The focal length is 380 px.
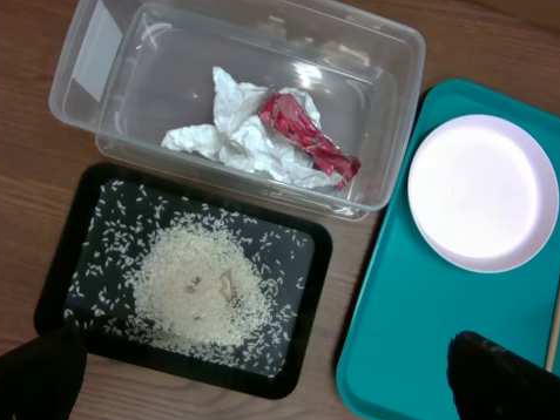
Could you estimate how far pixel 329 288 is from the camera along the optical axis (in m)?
0.441

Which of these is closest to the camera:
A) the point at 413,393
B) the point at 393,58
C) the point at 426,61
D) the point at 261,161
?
the point at 261,161

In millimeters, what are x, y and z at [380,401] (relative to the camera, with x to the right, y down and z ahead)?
(115, 219, 436)

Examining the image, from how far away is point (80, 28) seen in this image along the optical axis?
1.094 ft

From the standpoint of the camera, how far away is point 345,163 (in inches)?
16.45

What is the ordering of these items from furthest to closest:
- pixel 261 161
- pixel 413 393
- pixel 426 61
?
pixel 426 61, pixel 413 393, pixel 261 161

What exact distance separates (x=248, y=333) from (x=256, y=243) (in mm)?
100

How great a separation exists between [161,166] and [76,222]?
0.109m

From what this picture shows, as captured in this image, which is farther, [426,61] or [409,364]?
[426,61]

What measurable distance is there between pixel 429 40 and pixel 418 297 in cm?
32.1

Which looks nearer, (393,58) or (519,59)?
(393,58)

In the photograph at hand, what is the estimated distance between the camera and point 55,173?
416 millimetres

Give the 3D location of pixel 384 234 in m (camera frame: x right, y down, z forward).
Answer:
(0.121, 0.028, 0.449)

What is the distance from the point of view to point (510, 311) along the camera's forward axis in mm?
463

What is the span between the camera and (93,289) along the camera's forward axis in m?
0.405

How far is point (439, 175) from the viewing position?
46.6 centimetres

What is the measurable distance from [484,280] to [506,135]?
18.0 centimetres

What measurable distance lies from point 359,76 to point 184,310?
340 mm

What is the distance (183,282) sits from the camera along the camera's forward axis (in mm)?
417

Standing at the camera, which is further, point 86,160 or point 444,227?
point 444,227

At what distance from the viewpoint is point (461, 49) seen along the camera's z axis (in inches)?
19.38

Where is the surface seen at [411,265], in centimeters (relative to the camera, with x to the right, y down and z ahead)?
(15.5, 6.6, 45.4)
